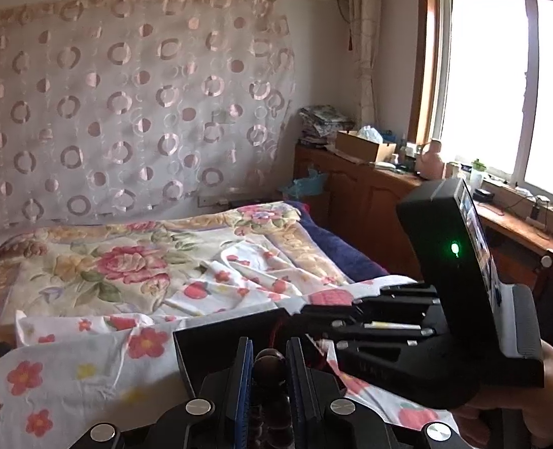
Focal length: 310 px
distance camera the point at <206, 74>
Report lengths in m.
approx. 1.842 meters
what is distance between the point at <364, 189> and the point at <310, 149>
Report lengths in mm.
approx. 586 millimeters
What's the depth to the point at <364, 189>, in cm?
approx. 181.5 centimeters
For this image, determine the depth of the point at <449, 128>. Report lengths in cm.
approx. 179.8 centimeters
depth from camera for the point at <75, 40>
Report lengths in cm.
approx. 134.8 centimeters
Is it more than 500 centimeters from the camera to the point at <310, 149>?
no
